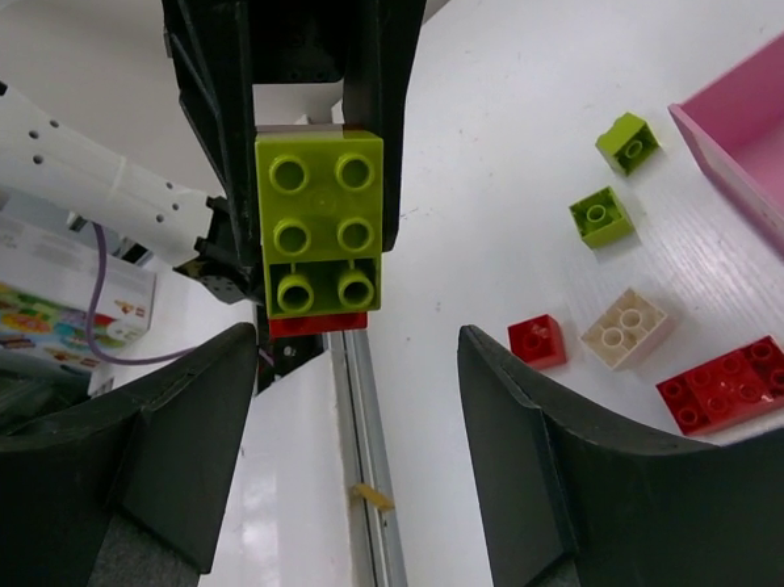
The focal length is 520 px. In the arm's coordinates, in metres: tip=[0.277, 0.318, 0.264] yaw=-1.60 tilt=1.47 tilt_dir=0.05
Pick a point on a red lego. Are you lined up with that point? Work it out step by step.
Red lego: pixel (736, 386)
Spot straight below the gripper: (355, 334)
Error right in the picture ≈ 0.070 m
Error up in the picture ≈ 0.030 m, ignoring height (the point only appears below the landing spot because of the viewpoint)
Picture right, in the arm's axes = (cos(yaw), sin(yaw)) = (cos(-1.60), sin(-1.60)) = (-0.029, -1.000)
Picture up, in the arm's axes = (-sin(yaw), cos(yaw)) = (1.000, -0.029)
Move = error right × picture right + error up × picture up = 0.070 × (-0.029, -1.000) + 0.030 × (1.000, -0.029) = (0.028, -0.071) m
Goal = tip + move = (0.277, 0.318) + (0.028, -0.071) = (0.305, 0.247) m
Distance to move = √(0.028² + (-0.071)²) = 0.076 m
Lined up (within 0.02 m)? 0.076 ≥ 0.02, so no
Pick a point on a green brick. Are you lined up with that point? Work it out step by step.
Green brick: pixel (602, 218)
Spot straight below the gripper: (355, 334)
Error right in the picture ≈ 0.030 m
Error up in the picture ≈ 0.160 m
Picture right, in the arm's axes = (cos(yaw), sin(yaw)) = (cos(-1.60), sin(-1.60)) = (-0.029, -1.000)
Picture up, in the arm's axes = (-sin(yaw), cos(yaw)) = (1.000, -0.029)
Move = error right × picture right + error up × picture up = 0.030 × (-0.029, -1.000) + 0.160 × (1.000, -0.029) = (0.159, -0.035) m
Goal = tip + move = (0.277, 0.318) + (0.159, -0.035) = (0.436, 0.283) m
Distance to move = √(0.159² + (-0.035)²) = 0.163 m
Lined up (within 0.02 m)? 0.163 ≥ 0.02, so no
